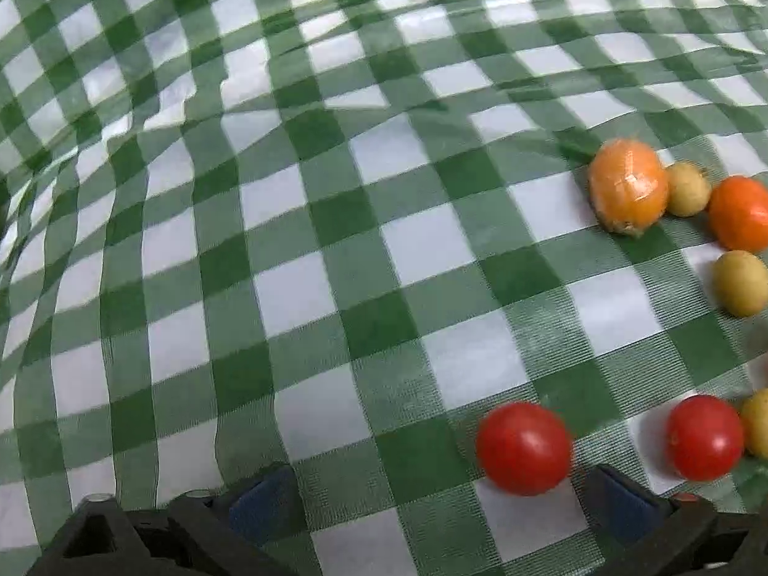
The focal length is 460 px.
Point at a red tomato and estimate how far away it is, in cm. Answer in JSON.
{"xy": [523, 441], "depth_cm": 13.6}
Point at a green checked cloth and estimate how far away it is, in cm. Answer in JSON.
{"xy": [276, 202], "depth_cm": 20.5}
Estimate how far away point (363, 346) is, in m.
0.18
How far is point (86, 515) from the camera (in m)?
0.07
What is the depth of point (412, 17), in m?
0.24
